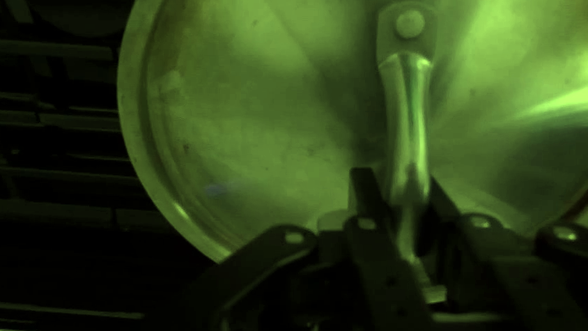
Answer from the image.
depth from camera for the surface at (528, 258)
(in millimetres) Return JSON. {"value_mm": 104}
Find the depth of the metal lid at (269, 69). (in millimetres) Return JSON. {"value_mm": 172}
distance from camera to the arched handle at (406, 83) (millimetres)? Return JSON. {"value_mm": 154}
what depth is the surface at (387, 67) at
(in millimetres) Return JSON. {"value_mm": 157}
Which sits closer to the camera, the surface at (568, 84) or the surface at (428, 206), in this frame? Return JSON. {"value": "surface at (428, 206)"}
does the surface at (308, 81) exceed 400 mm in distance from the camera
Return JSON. {"value": false}
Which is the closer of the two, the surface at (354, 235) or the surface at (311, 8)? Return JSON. {"value": "surface at (354, 235)"}
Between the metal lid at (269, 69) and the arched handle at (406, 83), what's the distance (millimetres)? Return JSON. {"value_mm": 47}
